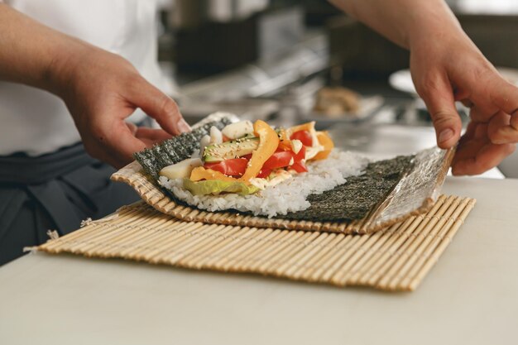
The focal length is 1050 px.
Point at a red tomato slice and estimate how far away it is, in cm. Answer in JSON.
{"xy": [229, 166], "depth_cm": 72.2}
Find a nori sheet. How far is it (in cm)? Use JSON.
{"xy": [320, 205], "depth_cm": 70.5}
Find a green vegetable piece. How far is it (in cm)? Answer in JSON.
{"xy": [218, 187], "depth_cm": 70.6}
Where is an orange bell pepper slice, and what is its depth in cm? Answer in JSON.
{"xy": [254, 161], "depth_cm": 72.1}
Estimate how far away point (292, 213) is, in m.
0.691
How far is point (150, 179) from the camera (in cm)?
73.4
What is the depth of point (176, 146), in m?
0.770
